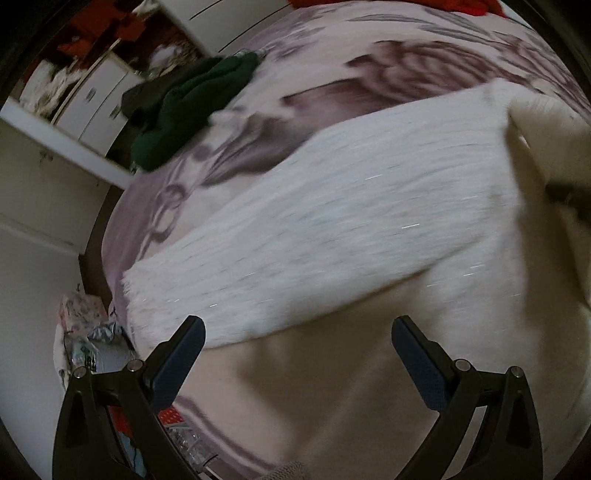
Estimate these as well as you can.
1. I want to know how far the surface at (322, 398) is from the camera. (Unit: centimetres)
Around 14.7cm.
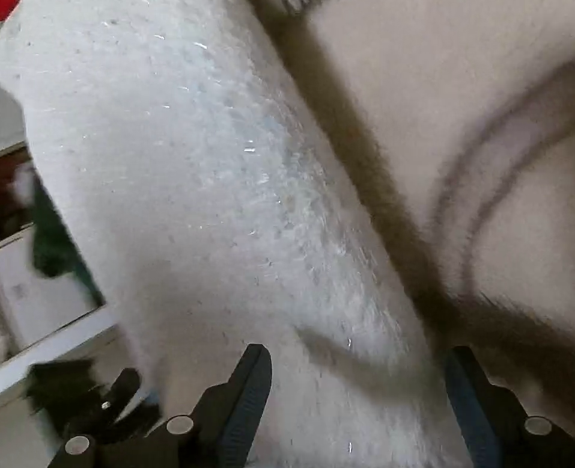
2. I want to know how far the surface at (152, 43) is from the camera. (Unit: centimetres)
Around 12.4cm.
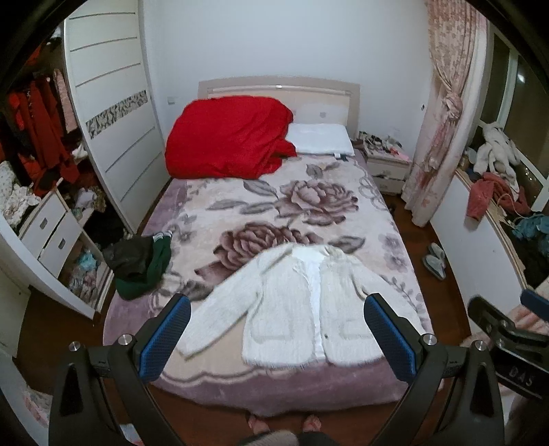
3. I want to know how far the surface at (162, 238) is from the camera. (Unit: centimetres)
Around 92.0cm.
